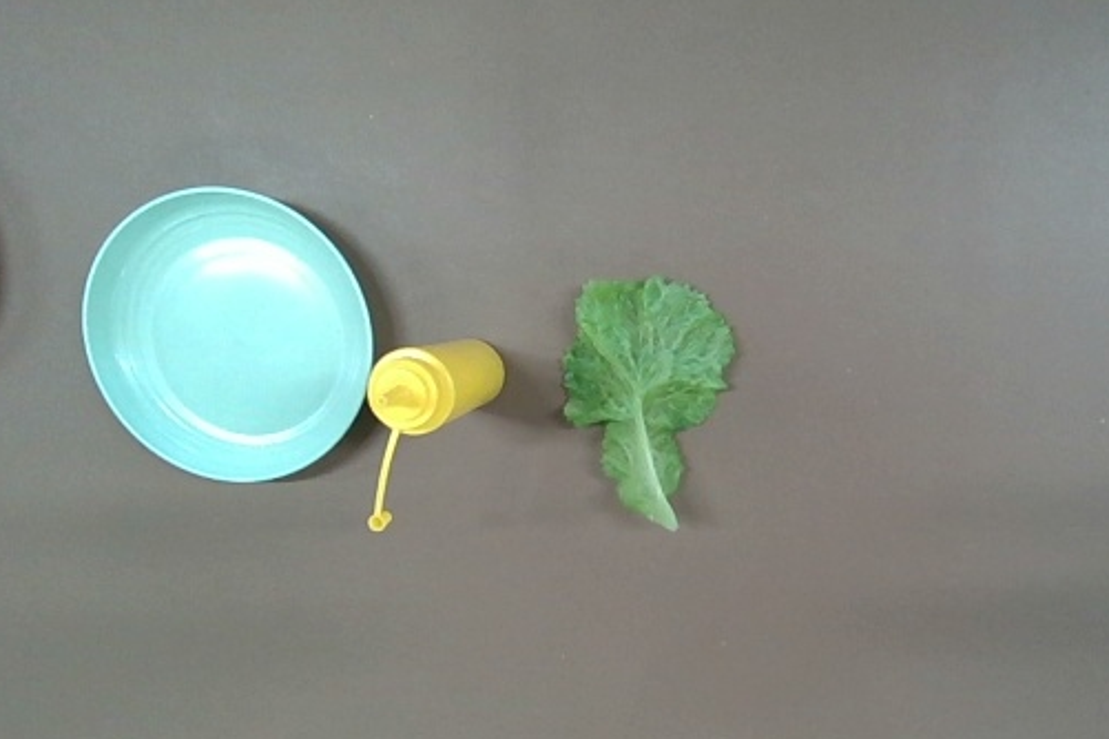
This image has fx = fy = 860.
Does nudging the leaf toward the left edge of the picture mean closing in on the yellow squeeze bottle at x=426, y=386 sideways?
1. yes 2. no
1
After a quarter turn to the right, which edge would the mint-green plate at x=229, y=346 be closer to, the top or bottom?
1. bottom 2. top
2
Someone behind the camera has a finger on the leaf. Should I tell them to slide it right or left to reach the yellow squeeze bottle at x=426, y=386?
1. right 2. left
2
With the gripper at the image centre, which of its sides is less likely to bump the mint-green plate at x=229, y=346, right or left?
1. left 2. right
2
